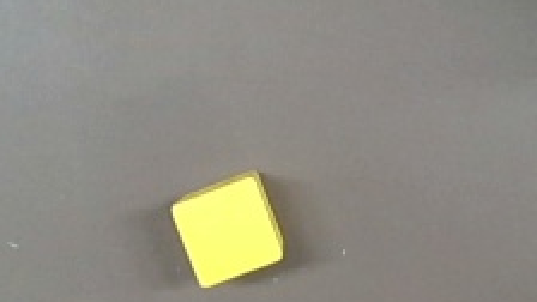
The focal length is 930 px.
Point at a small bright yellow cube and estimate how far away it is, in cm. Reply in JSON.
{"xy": [228, 226], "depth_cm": 50.3}
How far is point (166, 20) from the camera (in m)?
0.539
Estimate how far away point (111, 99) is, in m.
0.547
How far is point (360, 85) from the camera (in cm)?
54.3
